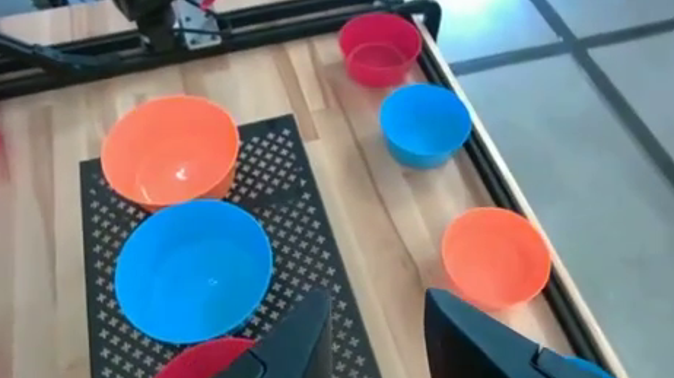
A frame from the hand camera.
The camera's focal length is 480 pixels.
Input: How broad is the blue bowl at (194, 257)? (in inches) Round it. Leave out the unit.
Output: 5
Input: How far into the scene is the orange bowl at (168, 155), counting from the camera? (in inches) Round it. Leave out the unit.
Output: 18
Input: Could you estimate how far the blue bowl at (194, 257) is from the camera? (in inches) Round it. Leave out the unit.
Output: 16
